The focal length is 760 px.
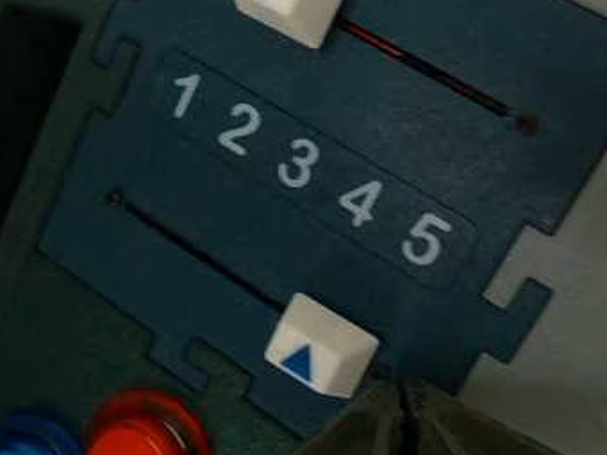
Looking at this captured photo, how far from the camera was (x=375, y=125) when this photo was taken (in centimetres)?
14.6

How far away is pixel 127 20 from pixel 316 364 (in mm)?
85

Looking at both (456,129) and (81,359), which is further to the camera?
(81,359)

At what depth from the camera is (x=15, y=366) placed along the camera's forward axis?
185 millimetres

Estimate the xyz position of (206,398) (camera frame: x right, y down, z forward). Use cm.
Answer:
(-2.1, 3.7, 16.4)

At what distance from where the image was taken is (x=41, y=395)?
0.182m

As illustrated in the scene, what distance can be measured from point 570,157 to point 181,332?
0.289 feet

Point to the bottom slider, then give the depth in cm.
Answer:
(318, 347), 13.8 cm

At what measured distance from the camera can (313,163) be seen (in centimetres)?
15.1

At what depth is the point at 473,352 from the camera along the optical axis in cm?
14.1

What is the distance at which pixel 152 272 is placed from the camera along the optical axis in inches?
6.60

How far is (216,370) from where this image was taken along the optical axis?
6.40 inches

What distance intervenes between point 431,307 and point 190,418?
2.35 inches

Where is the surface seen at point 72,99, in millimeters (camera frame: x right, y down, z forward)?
(-50, -28, 174)

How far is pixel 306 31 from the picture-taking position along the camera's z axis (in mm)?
141

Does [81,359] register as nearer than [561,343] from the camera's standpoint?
No

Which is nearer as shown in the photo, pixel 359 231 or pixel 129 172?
pixel 359 231

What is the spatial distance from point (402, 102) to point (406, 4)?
0.059ft
